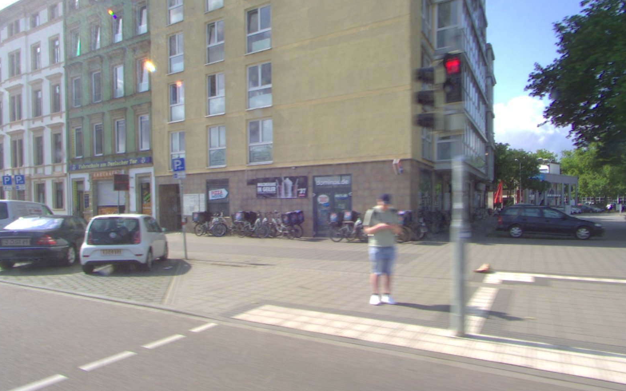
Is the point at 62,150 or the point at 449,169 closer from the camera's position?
the point at 449,169

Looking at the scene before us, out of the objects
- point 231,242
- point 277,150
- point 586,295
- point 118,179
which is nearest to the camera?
point 586,295

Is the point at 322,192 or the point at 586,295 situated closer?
the point at 586,295

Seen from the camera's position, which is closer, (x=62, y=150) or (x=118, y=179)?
(x=118, y=179)

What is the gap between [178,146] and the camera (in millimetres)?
22497

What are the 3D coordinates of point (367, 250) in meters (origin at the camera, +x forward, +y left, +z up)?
(6.66, -0.92, -0.90)

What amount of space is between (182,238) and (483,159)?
86.6 ft

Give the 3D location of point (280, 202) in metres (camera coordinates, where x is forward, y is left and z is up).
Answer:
(19.28, 1.61, -0.33)

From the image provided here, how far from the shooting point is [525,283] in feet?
27.1

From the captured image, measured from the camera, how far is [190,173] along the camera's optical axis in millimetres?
22091

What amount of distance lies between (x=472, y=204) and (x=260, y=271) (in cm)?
3160

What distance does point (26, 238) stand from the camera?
10.2 metres

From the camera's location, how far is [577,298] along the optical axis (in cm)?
690

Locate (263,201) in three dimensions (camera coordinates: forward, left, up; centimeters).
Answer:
(1977, 250, -29)

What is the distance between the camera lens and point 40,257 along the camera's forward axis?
10.6 meters

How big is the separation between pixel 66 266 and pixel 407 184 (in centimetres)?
1330

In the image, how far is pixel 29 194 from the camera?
30.9m

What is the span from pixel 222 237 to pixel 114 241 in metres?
10.0

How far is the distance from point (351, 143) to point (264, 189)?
5135 millimetres

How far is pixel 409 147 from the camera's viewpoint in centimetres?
1780

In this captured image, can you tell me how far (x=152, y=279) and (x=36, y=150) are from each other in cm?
2931

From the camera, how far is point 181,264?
11.5 metres

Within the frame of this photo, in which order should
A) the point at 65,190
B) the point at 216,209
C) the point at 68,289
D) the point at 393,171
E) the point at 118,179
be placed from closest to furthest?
the point at 68,289
the point at 393,171
the point at 216,209
the point at 118,179
the point at 65,190
